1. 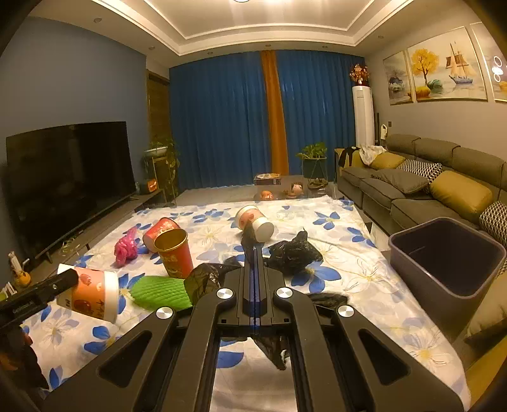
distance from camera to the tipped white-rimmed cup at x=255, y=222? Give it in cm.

44

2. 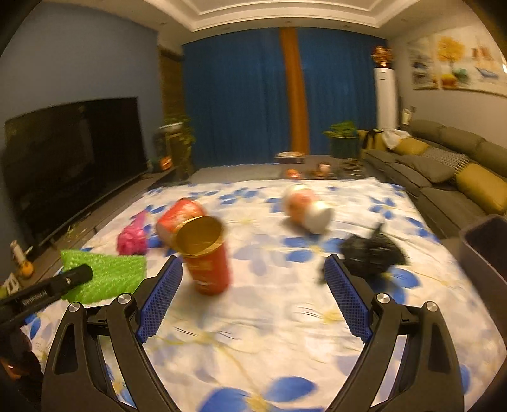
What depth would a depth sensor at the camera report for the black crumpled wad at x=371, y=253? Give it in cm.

20

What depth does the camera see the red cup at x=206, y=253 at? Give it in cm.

19

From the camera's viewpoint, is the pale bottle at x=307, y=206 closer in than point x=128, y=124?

yes

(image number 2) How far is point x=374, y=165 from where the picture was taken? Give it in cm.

197

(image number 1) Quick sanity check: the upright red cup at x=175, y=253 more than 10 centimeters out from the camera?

yes

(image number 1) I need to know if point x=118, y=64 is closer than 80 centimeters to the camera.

no

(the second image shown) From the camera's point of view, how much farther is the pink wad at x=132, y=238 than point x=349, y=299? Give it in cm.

21

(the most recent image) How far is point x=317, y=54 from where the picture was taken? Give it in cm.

234

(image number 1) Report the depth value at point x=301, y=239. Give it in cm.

35

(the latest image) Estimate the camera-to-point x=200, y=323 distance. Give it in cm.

19

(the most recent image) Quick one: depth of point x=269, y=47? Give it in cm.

240

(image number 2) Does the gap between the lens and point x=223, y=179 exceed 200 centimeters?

yes

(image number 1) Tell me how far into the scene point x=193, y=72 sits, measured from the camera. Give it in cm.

284

